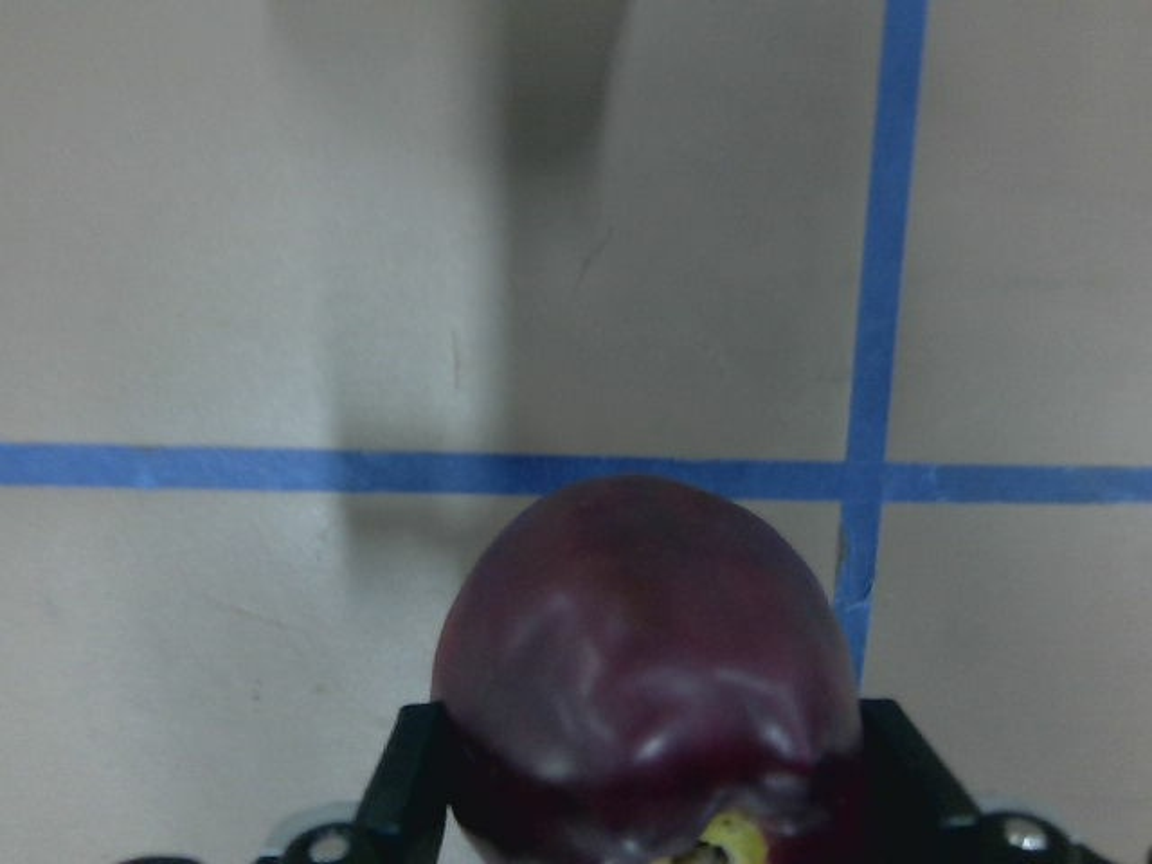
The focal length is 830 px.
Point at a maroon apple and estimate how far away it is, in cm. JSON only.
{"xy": [645, 684], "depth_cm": 11.7}
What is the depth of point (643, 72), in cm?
18.2
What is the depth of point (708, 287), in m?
0.192
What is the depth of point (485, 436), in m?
0.194
